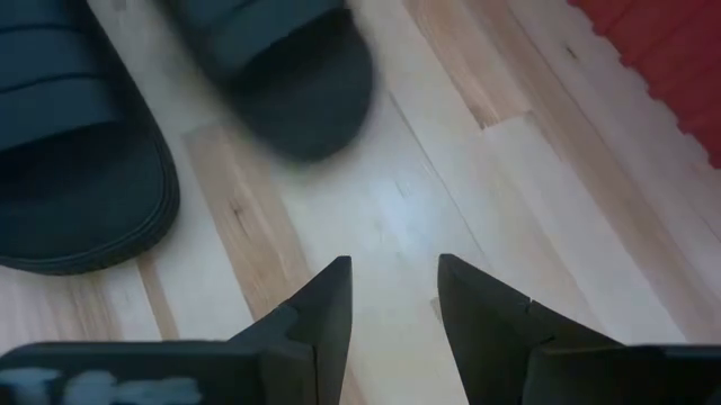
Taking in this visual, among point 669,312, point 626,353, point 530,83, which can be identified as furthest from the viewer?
point 530,83

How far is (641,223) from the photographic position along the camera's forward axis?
0.238 metres

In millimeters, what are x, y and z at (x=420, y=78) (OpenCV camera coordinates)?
(40, -87, 251)

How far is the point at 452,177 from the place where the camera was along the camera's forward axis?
231mm

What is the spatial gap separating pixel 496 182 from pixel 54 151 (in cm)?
24.0

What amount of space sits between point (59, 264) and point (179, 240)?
52 mm

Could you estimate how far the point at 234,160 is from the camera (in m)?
0.217

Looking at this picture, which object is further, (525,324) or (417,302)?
(417,302)

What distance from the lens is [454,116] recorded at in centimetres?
24.5

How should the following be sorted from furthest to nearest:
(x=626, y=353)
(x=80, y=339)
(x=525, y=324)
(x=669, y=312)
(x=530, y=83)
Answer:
(x=530, y=83) → (x=669, y=312) → (x=80, y=339) → (x=525, y=324) → (x=626, y=353)

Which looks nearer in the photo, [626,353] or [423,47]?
[626,353]

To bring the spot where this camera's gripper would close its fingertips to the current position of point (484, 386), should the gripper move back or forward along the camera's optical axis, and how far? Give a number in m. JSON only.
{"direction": "back", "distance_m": 0.034}

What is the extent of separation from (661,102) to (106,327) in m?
0.388

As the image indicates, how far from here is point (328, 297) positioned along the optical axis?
0.075m

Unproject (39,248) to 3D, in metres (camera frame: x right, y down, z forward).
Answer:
(-0.146, 0.020, 0.164)

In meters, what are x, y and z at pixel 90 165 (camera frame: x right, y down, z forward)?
(-0.130, -0.018, 0.173)

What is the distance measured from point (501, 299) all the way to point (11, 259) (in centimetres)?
20.5

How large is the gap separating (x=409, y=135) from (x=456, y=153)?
33 mm

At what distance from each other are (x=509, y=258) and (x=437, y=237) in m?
0.046

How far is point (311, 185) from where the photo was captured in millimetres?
218

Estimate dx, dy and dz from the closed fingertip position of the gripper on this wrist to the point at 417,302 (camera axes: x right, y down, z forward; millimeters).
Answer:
(20, 37, 96)

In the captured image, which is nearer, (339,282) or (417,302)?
(339,282)

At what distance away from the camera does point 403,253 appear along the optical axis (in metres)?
0.213

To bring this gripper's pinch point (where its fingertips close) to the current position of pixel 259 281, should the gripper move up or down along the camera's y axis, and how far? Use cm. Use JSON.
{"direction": "down", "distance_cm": 2.4}

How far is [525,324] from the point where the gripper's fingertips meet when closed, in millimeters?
48

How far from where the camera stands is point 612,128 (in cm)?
25.7

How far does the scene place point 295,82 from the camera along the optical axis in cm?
20.0
